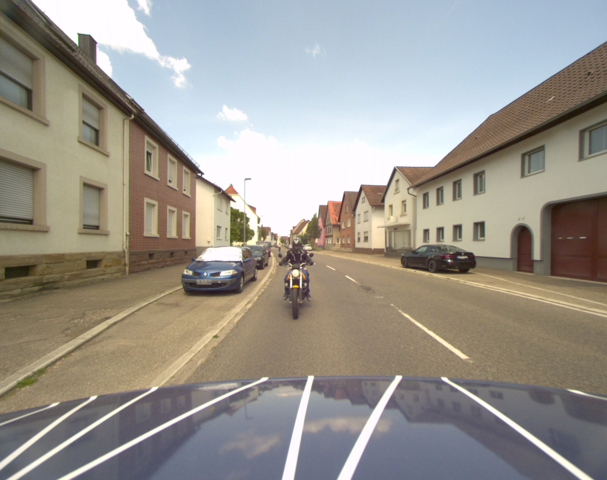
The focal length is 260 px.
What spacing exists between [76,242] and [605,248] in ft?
57.2

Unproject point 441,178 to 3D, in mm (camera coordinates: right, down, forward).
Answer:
(9514, -4252, 17712)

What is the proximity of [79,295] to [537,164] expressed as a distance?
1759cm

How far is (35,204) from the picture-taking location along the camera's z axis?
719 cm

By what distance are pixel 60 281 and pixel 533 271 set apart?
17559 mm

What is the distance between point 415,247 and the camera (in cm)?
2143

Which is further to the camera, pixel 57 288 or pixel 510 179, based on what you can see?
pixel 510 179

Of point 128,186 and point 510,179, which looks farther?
point 510,179

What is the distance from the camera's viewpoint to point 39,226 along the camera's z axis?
23.8 feet

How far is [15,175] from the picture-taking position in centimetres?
683

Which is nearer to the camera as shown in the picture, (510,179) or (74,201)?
(74,201)

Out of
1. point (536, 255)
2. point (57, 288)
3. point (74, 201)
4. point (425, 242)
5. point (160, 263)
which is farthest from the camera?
point (425, 242)

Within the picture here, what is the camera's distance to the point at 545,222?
1031cm

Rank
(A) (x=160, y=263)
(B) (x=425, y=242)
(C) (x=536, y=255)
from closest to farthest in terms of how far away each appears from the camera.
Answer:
(C) (x=536, y=255) < (A) (x=160, y=263) < (B) (x=425, y=242)

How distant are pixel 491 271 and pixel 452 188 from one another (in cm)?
620

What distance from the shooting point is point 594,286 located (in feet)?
28.1

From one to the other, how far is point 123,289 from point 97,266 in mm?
1710

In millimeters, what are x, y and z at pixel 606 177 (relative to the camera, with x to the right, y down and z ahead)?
(9821, -2015, 8144)

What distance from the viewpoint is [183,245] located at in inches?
688

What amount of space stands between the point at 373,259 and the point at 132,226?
19.8 metres

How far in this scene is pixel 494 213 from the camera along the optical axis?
1304 cm

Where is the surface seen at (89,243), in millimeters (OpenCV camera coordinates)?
(-7283, 136, 9100)

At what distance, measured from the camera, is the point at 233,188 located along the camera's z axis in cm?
6262
